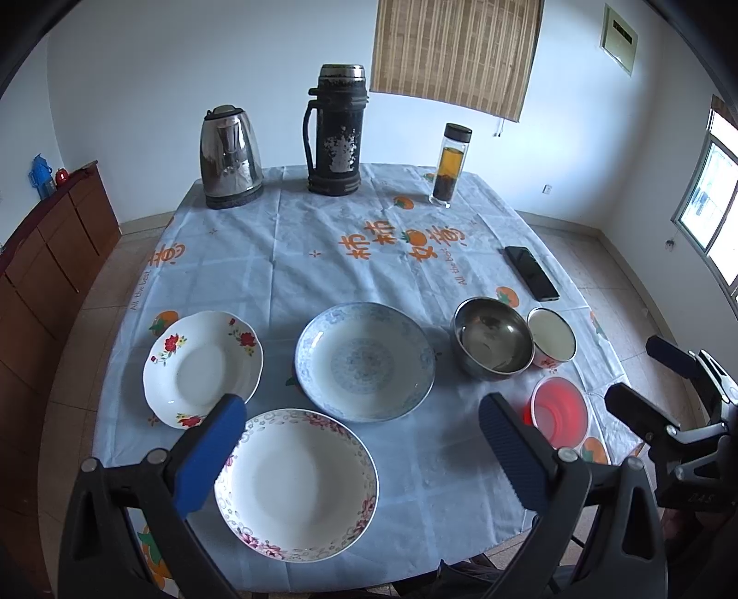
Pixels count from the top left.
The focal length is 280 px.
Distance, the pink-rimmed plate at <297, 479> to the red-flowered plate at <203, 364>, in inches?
The distance separating the pink-rimmed plate at <297, 479> and the red-flowered plate at <203, 364> is roughly 8 in.
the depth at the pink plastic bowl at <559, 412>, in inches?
The distance from the camera to the pink plastic bowl at <559, 412> is 13 in.
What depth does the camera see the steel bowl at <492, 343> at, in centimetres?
The depth of the steel bowl at <492, 343> is 38 cm.
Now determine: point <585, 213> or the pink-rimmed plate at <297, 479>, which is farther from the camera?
Comparing point <585, 213> with the pink-rimmed plate at <297, 479>, the object at greater depth is point <585, 213>.
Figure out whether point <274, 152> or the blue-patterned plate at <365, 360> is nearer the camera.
Of point <274, 152> and the blue-patterned plate at <365, 360>, the one nearer the lens is the blue-patterned plate at <365, 360>.
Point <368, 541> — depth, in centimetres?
Looking through the camera, point <368, 541> is about 23 cm away.
